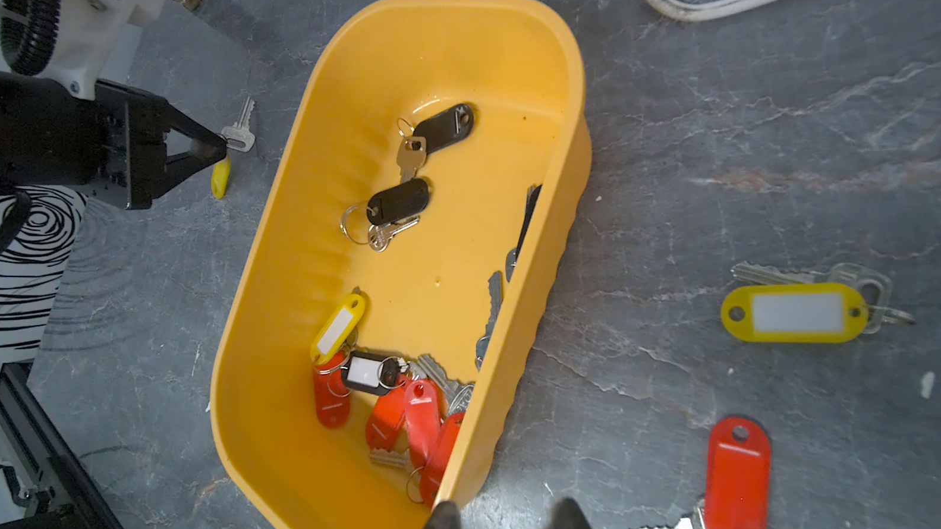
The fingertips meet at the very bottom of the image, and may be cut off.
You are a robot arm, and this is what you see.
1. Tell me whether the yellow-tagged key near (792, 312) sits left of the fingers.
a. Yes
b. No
b
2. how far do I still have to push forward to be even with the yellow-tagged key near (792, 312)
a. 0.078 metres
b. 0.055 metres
a
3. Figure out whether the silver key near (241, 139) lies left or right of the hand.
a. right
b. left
b
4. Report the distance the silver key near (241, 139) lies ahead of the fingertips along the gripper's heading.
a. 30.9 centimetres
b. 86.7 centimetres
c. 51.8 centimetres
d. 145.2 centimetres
a
